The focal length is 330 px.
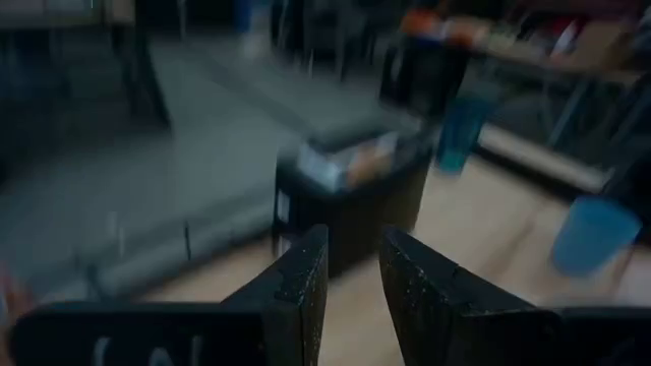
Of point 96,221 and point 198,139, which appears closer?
point 96,221

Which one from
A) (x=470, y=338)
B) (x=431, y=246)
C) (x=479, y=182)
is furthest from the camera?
(x=479, y=182)

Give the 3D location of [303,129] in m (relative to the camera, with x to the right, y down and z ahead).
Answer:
(-0.207, -0.485, 2.834)

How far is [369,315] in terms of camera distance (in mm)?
439

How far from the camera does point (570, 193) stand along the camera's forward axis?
0.703 m

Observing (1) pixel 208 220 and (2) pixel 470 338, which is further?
(1) pixel 208 220

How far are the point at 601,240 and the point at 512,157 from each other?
0.413 m

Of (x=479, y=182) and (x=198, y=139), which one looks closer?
(x=479, y=182)

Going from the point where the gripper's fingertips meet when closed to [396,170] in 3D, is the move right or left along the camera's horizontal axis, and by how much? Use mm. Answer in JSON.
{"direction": "right", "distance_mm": 84}

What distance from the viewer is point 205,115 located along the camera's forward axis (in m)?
2.922

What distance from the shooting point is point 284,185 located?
0.413 m

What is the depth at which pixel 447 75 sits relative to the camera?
8.850 ft

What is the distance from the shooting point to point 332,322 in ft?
1.399

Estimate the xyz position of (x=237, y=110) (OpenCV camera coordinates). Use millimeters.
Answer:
(-846, -711, 3085)

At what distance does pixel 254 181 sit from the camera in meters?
2.139

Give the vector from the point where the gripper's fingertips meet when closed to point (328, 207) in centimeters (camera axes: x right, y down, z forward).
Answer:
(-1.0, 0.6, 26.7)

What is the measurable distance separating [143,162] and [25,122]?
856 mm

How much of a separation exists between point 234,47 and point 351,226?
5.201 meters

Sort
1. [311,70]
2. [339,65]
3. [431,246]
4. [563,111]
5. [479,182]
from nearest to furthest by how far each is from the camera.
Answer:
[431,246] → [479,182] → [563,111] → [339,65] → [311,70]

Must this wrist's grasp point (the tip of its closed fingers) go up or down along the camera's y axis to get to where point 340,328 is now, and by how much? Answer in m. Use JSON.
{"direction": "down", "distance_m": 0.163}

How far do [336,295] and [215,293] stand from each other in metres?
0.165

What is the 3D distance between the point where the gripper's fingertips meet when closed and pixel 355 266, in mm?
369

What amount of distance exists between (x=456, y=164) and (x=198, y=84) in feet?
11.371

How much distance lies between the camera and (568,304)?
0.476 meters

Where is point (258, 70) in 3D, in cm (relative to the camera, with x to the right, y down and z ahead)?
(-85.8, -143.9, 409.6)

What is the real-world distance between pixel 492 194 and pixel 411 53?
2532 mm

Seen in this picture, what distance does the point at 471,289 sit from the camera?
0.212ft
